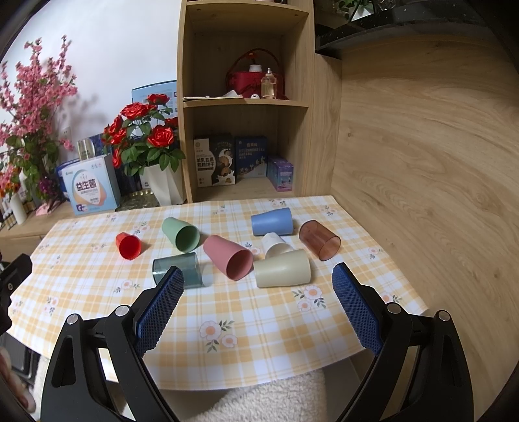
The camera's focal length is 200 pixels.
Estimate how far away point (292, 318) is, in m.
0.327
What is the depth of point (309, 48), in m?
0.487
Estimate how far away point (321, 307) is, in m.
0.346
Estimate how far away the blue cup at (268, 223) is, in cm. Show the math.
True span ≈ 10.5 cm
Edges: (252, 226), (292, 220)
Apparent span = √((292 - 252)² + (226 - 220)²) = 40 px
Distance from the camera = focal length × true span / apparent span = 200 × 10.5 / 40 = 52.5 cm
